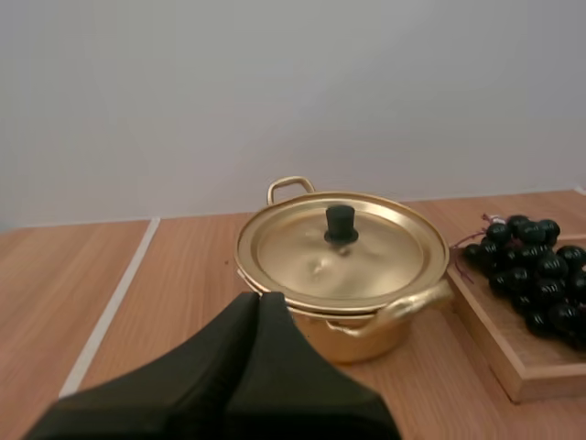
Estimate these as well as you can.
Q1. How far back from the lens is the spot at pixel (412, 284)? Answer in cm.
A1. Roughly 29.0 cm from the viewpoint.

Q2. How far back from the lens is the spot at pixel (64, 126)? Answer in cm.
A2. Roughly 48.5 cm from the viewpoint.

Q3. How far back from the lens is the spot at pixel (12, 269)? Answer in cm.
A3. Roughly 45.6 cm from the viewpoint.

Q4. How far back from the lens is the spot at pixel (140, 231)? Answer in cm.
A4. Roughly 54.2 cm from the viewpoint.

